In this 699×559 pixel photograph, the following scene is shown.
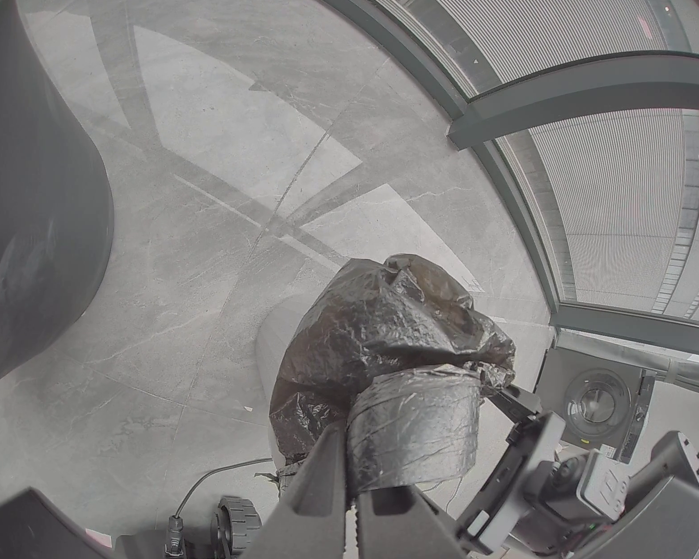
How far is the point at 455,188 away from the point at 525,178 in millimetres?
392

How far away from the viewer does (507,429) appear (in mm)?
1048

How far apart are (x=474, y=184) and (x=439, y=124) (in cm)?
21.8

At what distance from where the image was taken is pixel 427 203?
1.812 ft

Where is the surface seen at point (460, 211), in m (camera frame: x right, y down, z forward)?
(0.321, -0.202, 0.628)

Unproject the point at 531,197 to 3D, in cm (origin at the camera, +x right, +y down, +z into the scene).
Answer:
(73.7, -34.9, 77.7)

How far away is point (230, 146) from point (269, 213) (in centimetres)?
12.9

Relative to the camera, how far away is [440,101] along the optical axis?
0.57m

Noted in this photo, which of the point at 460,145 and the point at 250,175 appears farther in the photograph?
the point at 460,145

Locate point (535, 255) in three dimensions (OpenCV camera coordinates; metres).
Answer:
(0.912, -0.138, 0.954)

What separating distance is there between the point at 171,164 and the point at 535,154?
3.196 feet

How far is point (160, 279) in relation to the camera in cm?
27.7

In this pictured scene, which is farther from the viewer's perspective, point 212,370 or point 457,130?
point 457,130

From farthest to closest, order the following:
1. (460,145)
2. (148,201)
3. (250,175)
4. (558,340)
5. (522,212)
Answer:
(558,340) > (522,212) > (460,145) > (250,175) > (148,201)

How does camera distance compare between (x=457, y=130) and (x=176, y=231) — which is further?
(x=457, y=130)

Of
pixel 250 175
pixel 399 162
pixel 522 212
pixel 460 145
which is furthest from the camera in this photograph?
pixel 522 212

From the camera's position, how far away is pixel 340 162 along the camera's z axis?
0.42 m

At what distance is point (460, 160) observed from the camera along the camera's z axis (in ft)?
2.08

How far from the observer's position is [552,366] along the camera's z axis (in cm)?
119.0

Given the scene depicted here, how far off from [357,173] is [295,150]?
0.13 m

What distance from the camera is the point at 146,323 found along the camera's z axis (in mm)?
265

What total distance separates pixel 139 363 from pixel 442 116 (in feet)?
2.98

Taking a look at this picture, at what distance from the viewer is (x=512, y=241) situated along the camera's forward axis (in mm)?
842
